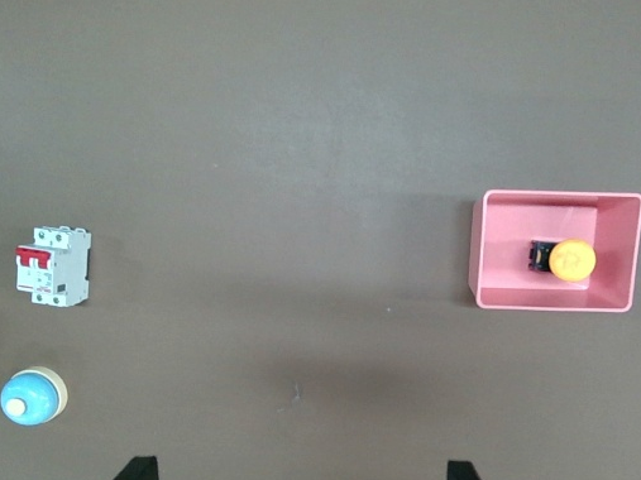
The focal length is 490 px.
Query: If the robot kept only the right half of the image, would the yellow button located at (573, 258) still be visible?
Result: yes
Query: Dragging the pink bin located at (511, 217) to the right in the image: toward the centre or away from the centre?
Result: away from the centre
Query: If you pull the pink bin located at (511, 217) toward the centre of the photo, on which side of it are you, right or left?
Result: left
